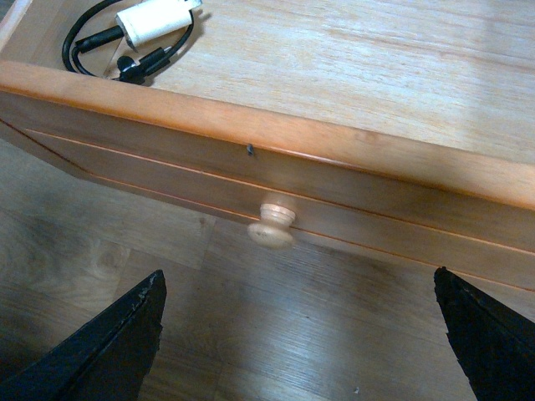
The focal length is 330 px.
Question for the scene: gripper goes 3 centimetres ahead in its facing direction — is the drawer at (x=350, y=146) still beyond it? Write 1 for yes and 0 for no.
0
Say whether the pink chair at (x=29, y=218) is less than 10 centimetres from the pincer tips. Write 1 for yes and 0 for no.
Not found.
